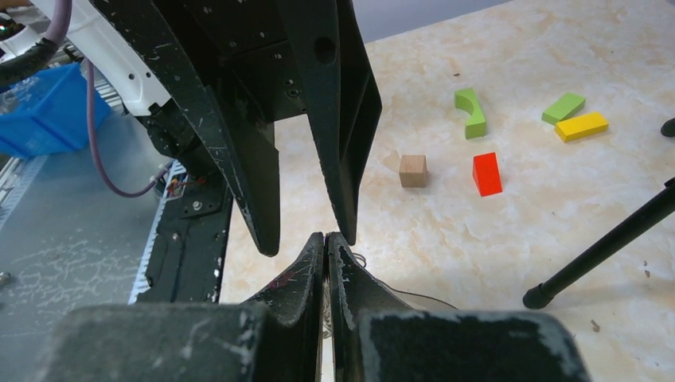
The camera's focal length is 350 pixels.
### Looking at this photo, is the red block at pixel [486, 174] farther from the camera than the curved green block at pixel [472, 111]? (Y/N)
N

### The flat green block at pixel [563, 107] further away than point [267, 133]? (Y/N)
Y

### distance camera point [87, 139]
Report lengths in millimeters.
734 millimeters

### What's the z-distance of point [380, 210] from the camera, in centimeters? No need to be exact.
44 centimeters

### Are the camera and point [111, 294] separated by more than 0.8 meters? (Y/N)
N

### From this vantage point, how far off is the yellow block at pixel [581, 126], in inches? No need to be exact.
16 inches

